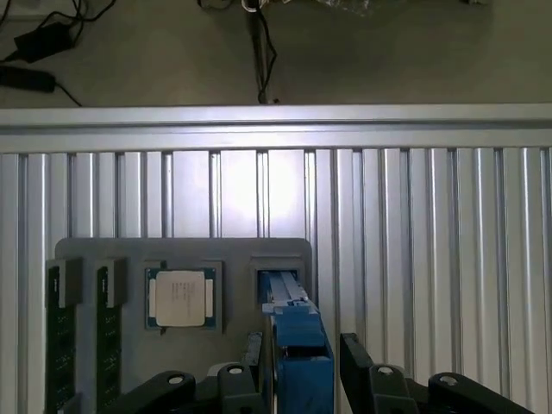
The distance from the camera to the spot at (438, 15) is 113.7 cm.
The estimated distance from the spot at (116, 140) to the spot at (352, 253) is 21.5 cm.
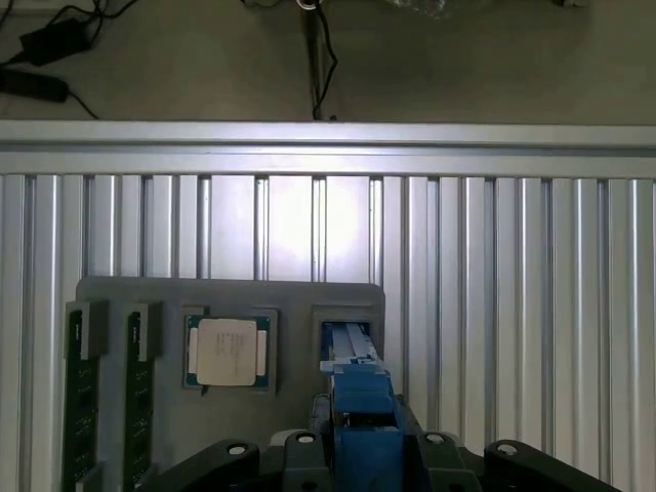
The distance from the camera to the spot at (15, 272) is 27.5 cm.
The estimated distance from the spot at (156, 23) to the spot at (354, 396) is 132.0 cm.
